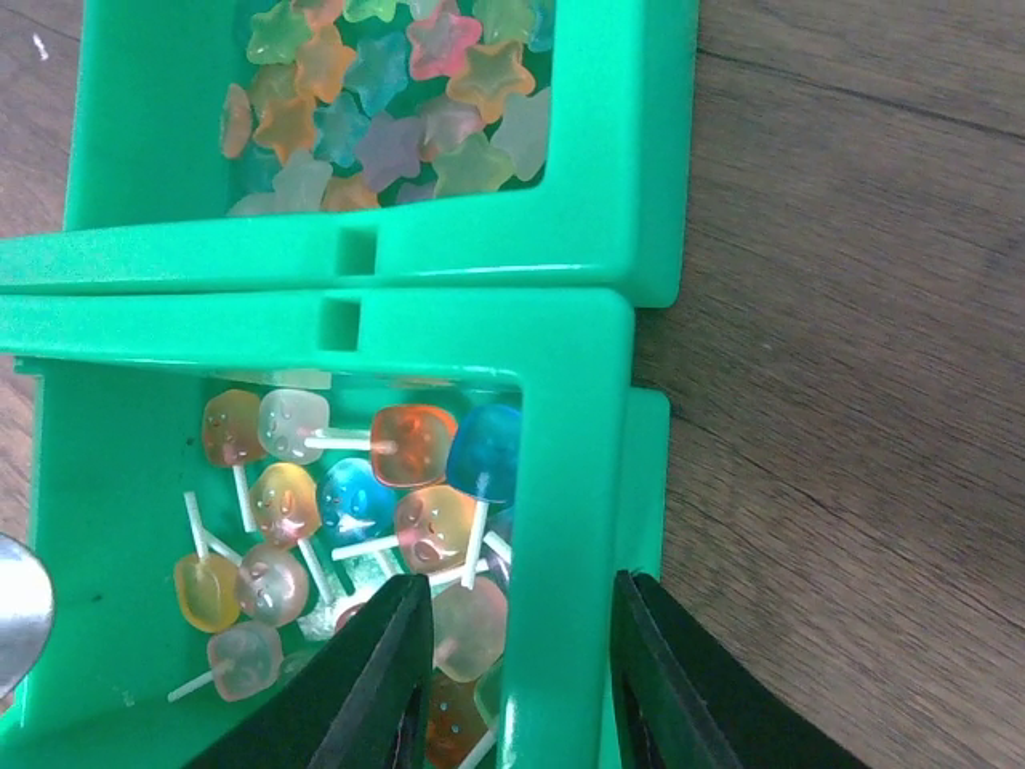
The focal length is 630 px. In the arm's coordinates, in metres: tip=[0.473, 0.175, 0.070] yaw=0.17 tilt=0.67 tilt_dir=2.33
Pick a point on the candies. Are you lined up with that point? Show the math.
Candies: pixel (345, 513)
Spot straight below the gripper: (519, 610)
Error right in the image ~ -0.069 m
Error up in the image ~ 0.007 m
Image right, in the arm's axes = (cos(yaw), sin(yaw)) = (cos(0.17), sin(0.17)) = (0.986, 0.169)
Image up, in the arm's axes = (-sin(yaw), cos(yaw)) = (-0.169, 0.986)
Move = error right * image right + error up * image up = -0.069 * (0.986, 0.169) + 0.007 * (-0.169, 0.986) = (-0.069, -0.005) m
Target = tip + move = (0.473, 0.175) + (-0.069, -0.005) = (0.404, 0.170) m
Length of the move = sqrt((-0.069)**2 + (-0.005)**2) = 0.069 m
Lined up (within 0.02 m)? 0.069 >= 0.02, so no
